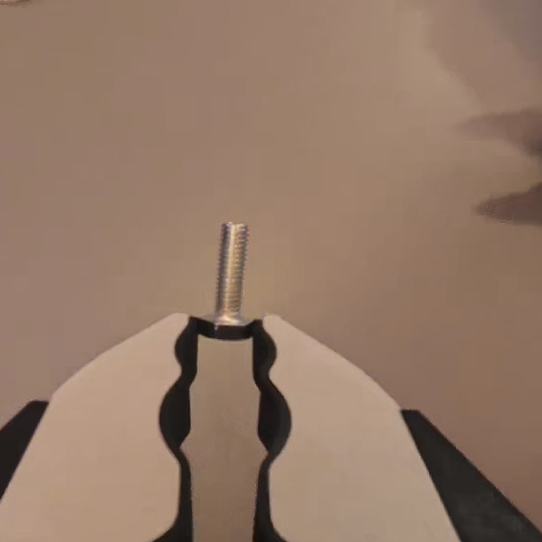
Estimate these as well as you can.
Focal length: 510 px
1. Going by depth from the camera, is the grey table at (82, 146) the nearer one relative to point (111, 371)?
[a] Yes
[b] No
b
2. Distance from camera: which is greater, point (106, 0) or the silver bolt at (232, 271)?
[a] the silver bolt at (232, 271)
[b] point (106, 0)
b
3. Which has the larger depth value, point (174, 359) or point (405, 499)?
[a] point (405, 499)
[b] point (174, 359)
b
